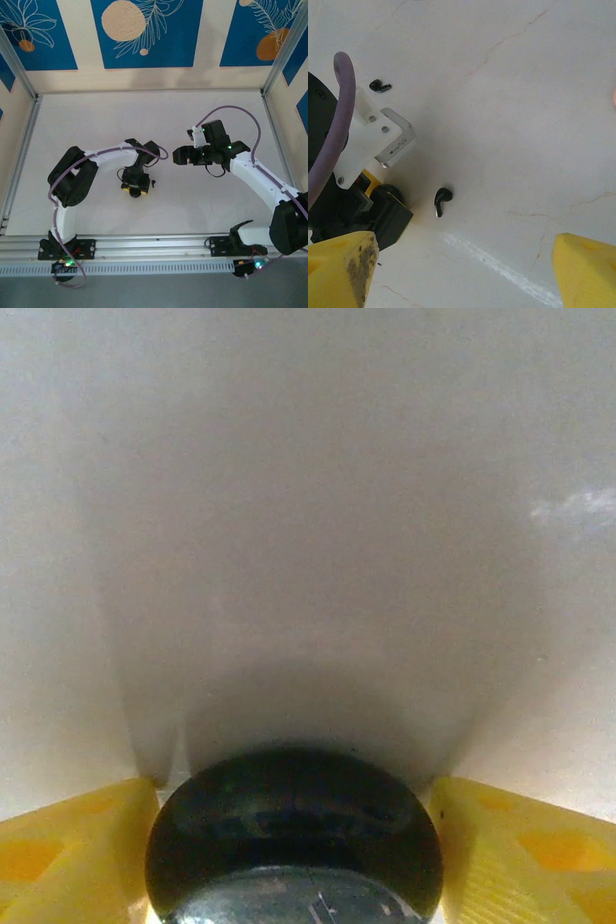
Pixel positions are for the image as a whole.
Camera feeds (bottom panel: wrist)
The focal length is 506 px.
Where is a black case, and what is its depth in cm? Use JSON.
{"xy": [291, 834], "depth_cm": 7.0}
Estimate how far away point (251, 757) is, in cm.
7.8
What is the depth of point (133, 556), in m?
0.06
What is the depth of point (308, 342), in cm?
4.8
